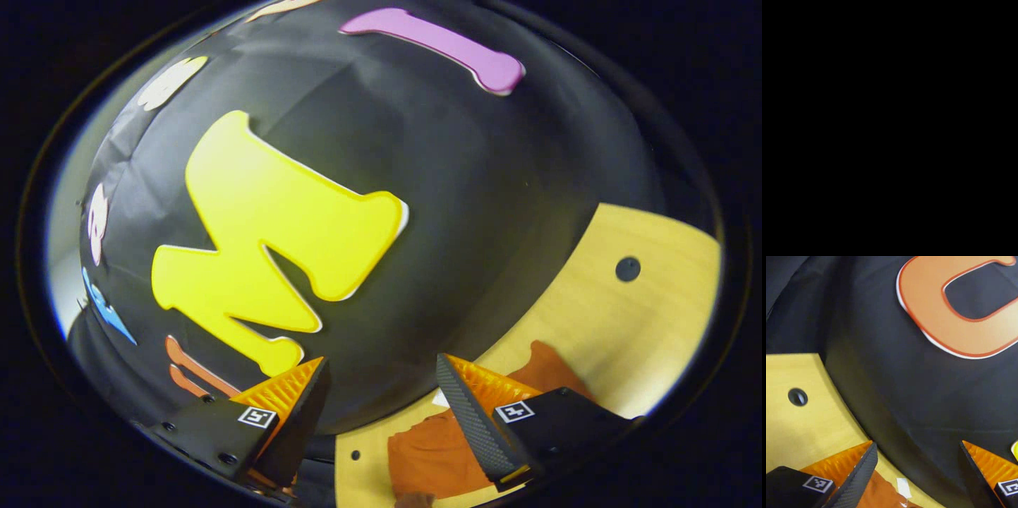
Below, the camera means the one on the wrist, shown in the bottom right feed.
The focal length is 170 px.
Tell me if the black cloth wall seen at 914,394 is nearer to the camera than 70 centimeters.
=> Yes.
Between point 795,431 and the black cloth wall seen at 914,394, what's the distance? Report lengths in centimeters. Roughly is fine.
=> 30 centimeters.
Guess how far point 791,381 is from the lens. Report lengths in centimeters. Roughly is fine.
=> 41 centimeters.
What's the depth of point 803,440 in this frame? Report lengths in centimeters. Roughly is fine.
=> 34 centimeters.
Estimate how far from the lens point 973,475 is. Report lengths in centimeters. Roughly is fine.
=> 9 centimeters.
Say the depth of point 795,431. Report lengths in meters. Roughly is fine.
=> 0.34 meters.
